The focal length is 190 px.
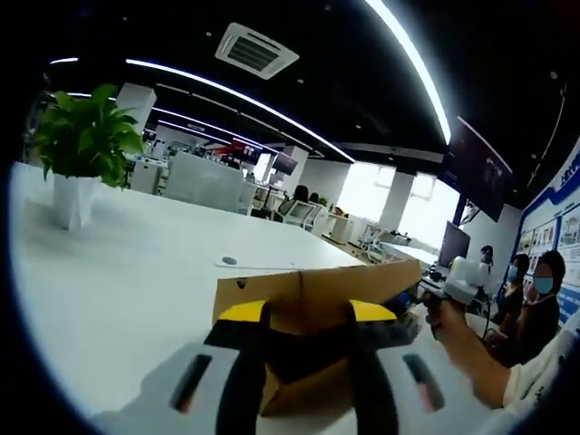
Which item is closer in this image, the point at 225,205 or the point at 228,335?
the point at 228,335

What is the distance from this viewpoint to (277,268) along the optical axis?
0.527 m

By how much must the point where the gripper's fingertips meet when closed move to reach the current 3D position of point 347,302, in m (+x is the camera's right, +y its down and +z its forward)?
(0.032, 0.005, -0.007)

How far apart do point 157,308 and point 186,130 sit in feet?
21.020

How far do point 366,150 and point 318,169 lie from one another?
176.4 centimetres

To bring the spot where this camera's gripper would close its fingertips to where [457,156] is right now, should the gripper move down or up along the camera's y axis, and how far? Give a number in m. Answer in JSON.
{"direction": "up", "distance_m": 0.353}

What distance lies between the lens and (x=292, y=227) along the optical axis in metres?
1.188

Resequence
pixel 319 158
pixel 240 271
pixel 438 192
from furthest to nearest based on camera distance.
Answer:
pixel 319 158, pixel 438 192, pixel 240 271

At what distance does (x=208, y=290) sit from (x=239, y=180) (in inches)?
35.14

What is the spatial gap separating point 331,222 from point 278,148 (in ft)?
9.722

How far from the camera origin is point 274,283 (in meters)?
0.120

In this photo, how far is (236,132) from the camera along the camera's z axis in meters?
5.299

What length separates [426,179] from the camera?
3.992 meters

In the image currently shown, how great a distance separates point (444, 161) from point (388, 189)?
4.399m

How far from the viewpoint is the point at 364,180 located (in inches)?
209.25

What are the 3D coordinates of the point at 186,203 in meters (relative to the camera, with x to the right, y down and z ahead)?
(-0.576, -0.081, 0.807)

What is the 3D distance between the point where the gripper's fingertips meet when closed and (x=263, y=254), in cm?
48.6

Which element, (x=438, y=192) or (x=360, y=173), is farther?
(x=360, y=173)

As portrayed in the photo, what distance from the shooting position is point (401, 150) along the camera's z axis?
387.8cm

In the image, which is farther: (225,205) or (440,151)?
(440,151)

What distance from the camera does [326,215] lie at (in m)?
4.608

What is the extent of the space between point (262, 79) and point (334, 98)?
1.264 meters

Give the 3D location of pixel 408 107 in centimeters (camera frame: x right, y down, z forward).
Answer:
(158.9, -171.2, 221.7)

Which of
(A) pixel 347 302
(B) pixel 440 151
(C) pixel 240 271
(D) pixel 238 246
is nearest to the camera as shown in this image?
(A) pixel 347 302

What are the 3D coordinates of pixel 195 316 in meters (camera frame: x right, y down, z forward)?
(-0.164, 0.146, 0.228)

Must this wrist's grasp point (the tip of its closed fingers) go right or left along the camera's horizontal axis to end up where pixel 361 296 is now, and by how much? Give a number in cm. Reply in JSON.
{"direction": "right", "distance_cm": 4.5}

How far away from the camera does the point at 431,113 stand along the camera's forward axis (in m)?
2.067
